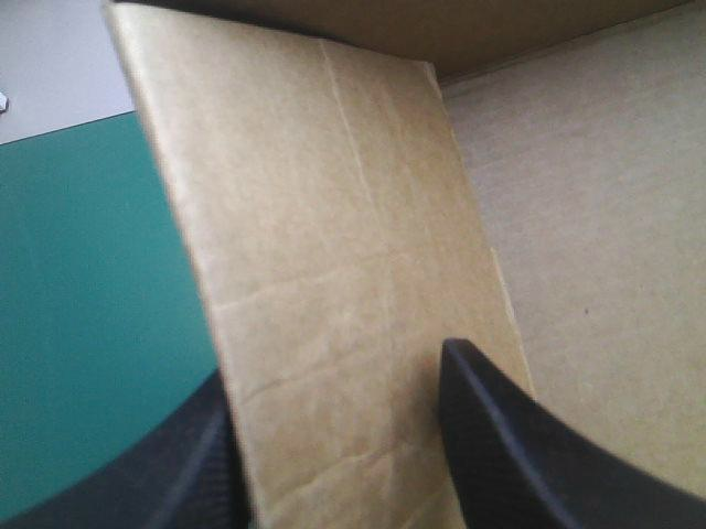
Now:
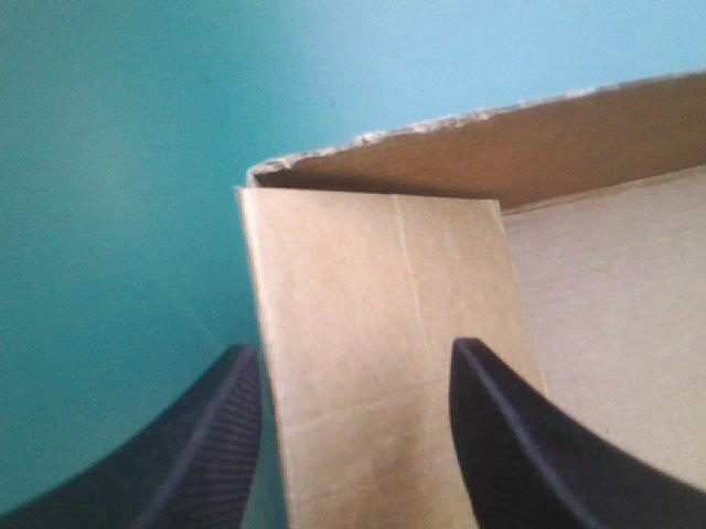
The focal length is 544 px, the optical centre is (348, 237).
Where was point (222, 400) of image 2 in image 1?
on the gripper
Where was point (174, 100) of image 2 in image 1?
hidden
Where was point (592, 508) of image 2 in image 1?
on the gripper
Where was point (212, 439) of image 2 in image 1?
on the gripper
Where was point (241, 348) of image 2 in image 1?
on the gripper
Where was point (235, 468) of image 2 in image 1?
on the gripper
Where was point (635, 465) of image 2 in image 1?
on the gripper
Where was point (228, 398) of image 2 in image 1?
on the gripper
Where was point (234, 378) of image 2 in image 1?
on the gripper
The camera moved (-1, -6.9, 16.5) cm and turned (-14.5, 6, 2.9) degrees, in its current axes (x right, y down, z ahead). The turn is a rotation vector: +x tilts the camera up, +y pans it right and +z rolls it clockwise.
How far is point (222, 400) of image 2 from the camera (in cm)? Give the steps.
Same point in image 1: it moves with the camera, so can't triangulate
Depth by eye ≈ 9.2 cm
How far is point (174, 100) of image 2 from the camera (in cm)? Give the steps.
Same point in image 1: hidden, so can't triangulate
Depth by eye ≈ 24.3 cm
